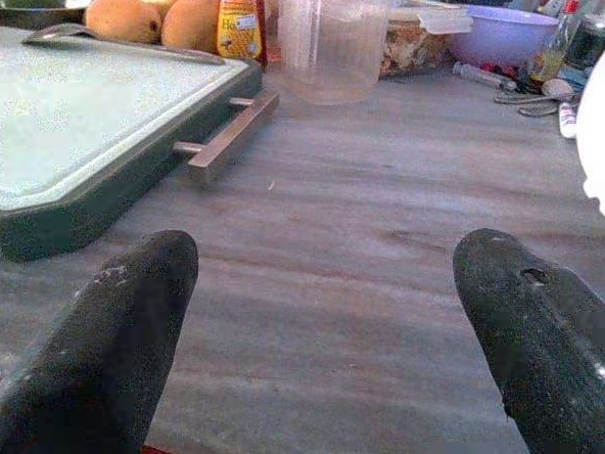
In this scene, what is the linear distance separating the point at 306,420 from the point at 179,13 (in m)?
0.393

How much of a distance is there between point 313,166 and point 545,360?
0.197m

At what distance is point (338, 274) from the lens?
17.2 cm

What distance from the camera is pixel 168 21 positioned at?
39.0 cm

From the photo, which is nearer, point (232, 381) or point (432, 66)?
point (232, 381)

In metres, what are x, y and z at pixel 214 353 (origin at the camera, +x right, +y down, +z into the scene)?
(-0.029, 0.042, 0.136)

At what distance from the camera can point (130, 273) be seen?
0.072m

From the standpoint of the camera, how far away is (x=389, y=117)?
13.14 inches

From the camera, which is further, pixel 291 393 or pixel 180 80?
pixel 180 80

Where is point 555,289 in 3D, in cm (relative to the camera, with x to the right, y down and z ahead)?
(4.3, 1.1, 6.9)

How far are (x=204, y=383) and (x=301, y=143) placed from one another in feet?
0.604

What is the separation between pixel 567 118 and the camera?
1.145 feet

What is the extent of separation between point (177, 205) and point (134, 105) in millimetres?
95

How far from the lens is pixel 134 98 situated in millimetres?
267

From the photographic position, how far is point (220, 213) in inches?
7.91

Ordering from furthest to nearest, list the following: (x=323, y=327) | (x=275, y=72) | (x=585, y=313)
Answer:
(x=275, y=72), (x=323, y=327), (x=585, y=313)

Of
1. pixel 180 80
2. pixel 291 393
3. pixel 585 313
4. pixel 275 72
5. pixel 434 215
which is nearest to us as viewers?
pixel 585 313

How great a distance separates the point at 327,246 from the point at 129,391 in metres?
0.129

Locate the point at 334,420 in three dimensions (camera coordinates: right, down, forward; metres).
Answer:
(0.009, 0.057, 0.121)

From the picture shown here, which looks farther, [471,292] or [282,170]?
[282,170]

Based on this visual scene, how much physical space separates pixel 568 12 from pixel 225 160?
1.444 feet

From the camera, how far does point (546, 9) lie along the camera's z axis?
1.841 feet

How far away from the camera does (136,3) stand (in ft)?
1.297
